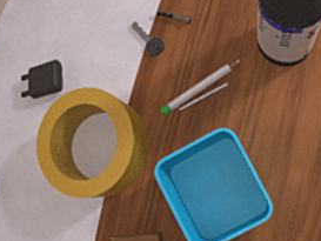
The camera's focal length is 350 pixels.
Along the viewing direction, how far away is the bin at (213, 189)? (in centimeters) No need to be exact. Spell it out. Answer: thirty-four centimetres
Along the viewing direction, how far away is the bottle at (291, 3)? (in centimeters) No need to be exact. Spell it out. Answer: twenty-three centimetres
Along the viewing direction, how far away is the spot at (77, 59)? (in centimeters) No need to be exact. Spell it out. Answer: forty-one centimetres
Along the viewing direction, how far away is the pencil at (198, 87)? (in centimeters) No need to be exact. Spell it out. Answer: thirty-six centimetres
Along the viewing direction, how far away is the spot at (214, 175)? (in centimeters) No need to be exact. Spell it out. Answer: thirty-four centimetres
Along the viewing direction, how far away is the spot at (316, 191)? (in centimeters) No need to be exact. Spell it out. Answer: thirty-two centimetres
